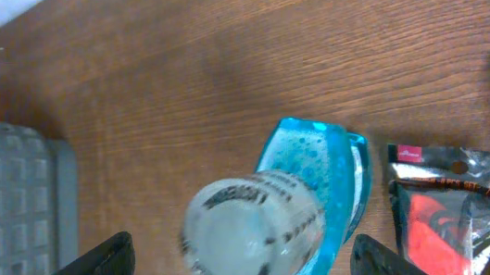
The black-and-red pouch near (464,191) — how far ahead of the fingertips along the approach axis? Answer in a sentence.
Ignoring sideways offset, the black-and-red pouch near (464,191) is ahead of the fingertips along the gripper's axis by 3.0 in.
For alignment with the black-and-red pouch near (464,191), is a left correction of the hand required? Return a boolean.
false
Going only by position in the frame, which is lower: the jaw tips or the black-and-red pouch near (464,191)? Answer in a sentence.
The jaw tips are lower in the frame.
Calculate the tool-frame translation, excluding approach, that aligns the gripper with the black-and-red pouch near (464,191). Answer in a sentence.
The alignment correction needed for the black-and-red pouch near (464,191) in the gripper's own frame is 5.1 in right and 1.2 in down.
